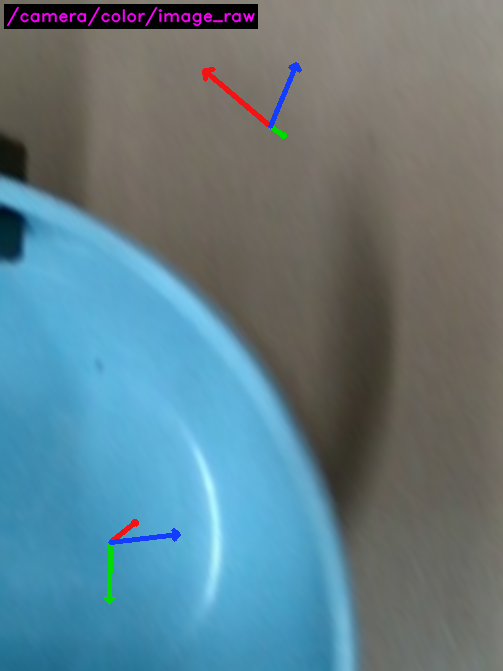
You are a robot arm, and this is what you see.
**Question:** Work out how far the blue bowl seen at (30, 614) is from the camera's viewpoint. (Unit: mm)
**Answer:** 186 millimetres.

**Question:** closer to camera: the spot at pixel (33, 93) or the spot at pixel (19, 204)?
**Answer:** The spot at pixel (19, 204).

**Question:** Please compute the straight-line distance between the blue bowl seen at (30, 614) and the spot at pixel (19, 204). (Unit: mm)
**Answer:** 86 millimetres.

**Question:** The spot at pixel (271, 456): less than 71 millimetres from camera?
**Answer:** Nope.

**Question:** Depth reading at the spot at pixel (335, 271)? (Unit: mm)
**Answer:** 172 millimetres.

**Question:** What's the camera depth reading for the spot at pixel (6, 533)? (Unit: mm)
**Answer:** 186 millimetres.

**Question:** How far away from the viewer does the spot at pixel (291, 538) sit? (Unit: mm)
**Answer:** 162 millimetres.

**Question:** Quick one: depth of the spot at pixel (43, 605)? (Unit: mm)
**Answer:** 185 millimetres.

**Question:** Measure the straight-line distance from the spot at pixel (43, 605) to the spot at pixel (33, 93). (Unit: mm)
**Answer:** 97 millimetres.

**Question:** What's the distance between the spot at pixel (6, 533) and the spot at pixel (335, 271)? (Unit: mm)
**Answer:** 80 millimetres.

